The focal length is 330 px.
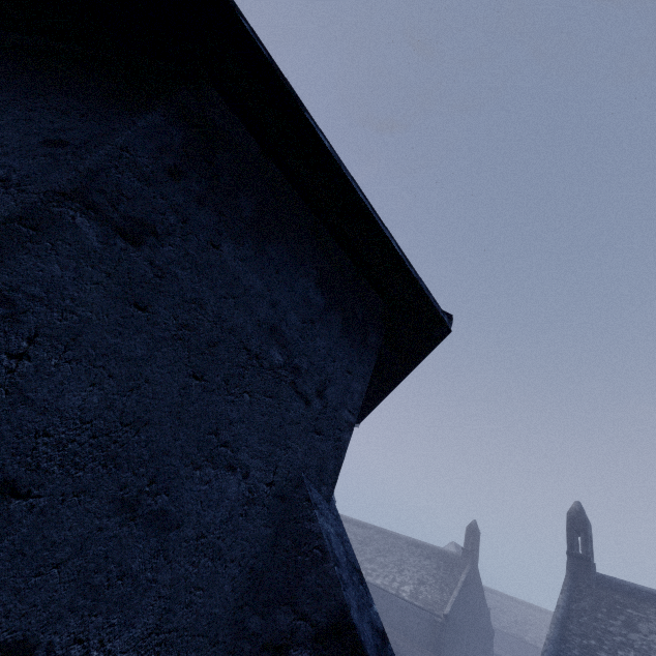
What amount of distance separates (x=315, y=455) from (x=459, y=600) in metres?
43.3

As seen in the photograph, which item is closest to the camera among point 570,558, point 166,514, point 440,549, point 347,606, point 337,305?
point 166,514

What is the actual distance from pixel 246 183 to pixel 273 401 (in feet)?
6.00

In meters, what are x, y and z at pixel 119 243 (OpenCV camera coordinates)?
(-1.27, -0.51, 2.02)

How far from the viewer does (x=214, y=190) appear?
8.35 feet

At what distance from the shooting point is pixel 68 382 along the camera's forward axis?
176 cm

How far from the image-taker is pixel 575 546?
2213 centimetres

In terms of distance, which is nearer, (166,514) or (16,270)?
(16,270)

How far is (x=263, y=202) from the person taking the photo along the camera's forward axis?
9.46 feet

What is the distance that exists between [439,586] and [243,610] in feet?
144

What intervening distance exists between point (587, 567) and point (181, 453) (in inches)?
1153

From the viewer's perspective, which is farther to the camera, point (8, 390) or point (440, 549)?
point (440, 549)

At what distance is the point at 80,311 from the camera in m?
1.83

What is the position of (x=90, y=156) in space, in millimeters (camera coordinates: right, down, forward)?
(-1415, -1020, 1974)

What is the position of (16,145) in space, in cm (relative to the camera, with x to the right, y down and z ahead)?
(-192, -113, 204)

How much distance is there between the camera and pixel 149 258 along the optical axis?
7.01ft

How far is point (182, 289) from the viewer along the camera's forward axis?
2266mm

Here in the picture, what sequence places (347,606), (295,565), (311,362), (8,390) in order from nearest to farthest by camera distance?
(8,390), (347,606), (295,565), (311,362)

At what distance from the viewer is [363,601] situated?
2.45 meters

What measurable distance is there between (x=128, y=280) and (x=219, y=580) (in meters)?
2.04

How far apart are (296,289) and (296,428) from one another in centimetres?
124

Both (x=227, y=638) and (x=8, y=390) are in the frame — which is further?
(x=227, y=638)

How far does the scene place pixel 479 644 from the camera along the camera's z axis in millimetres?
36153
